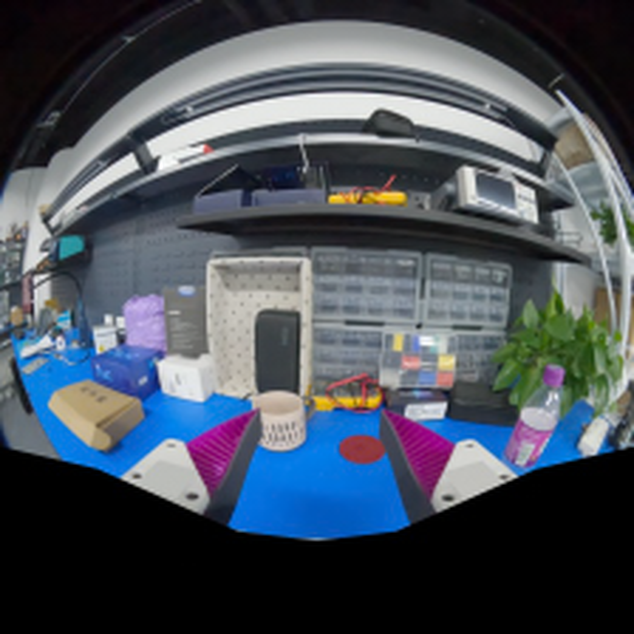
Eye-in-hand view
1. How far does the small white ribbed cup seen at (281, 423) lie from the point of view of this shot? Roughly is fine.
Close to 38 centimetres.
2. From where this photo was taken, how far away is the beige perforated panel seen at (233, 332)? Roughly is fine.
Its depth is about 65 centimetres.
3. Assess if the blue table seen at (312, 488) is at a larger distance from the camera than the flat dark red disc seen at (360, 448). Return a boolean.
False
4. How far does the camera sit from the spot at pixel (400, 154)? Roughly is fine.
About 53 centimetres from the camera.
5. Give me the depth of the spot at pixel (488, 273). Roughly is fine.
53 centimetres from the camera.
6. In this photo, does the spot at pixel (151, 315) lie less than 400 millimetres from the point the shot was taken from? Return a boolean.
False
